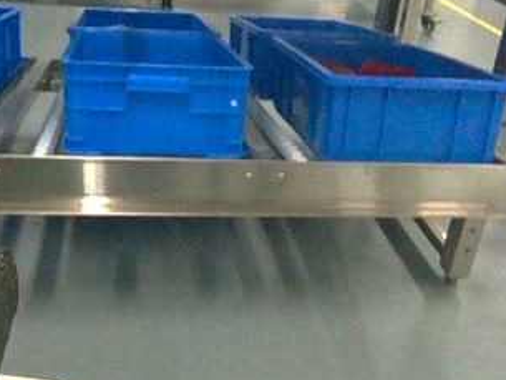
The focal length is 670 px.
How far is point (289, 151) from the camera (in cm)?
130.1
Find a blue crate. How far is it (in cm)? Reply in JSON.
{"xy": [148, 92], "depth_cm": 115.9}
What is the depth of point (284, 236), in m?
1.658
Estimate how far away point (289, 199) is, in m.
1.184
